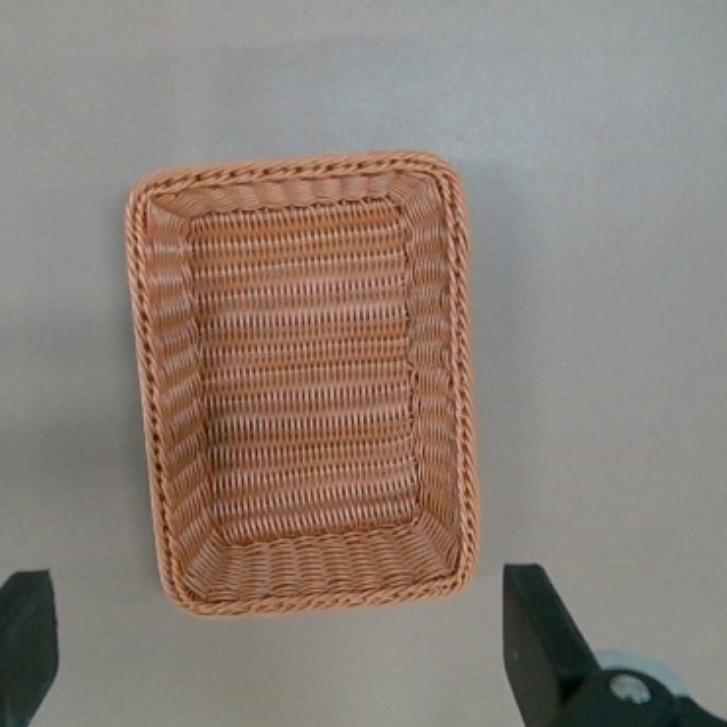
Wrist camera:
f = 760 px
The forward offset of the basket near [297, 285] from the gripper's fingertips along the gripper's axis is 17 inches.
